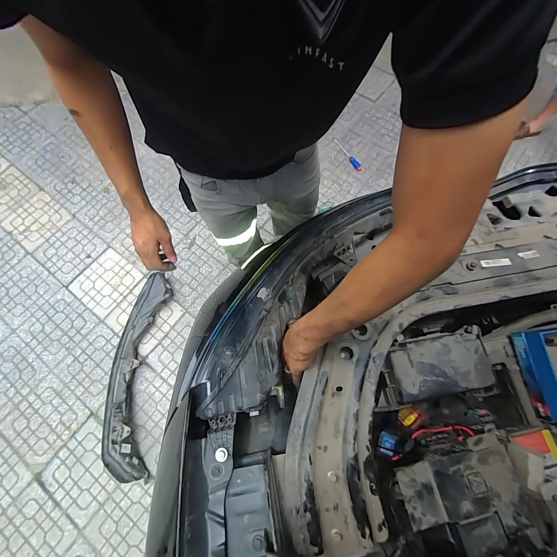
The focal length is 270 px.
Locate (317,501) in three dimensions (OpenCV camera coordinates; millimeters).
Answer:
(61, 346, 425)

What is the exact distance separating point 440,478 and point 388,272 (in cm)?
37.4

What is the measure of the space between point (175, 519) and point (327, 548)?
23.0 cm

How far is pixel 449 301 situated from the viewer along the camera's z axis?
53.7 centimetres

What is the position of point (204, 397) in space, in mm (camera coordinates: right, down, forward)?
(-121, 196, 449)

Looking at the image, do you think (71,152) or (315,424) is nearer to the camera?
(315,424)

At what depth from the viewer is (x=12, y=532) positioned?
1.049 meters

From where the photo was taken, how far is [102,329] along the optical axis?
131.3cm

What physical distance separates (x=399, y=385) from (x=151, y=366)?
1132 mm

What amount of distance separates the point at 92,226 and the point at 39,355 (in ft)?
2.247

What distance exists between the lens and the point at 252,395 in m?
0.467

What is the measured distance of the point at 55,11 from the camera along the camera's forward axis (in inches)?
7.97

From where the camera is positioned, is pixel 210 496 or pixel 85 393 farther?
pixel 85 393

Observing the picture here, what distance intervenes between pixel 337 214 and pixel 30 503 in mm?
1579

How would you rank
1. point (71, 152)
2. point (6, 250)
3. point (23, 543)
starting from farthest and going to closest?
point (71, 152)
point (6, 250)
point (23, 543)

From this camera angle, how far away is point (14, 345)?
1275 mm

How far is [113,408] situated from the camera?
111.5 cm

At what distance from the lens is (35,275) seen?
1.384 meters

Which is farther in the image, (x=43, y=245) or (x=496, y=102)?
(x=43, y=245)

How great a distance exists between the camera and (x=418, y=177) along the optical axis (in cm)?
23.8

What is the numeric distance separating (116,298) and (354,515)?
1355mm

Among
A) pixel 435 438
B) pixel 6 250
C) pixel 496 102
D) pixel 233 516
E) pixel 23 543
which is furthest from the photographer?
pixel 6 250

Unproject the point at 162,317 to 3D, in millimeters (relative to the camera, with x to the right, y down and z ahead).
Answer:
(-567, 191, 1337)
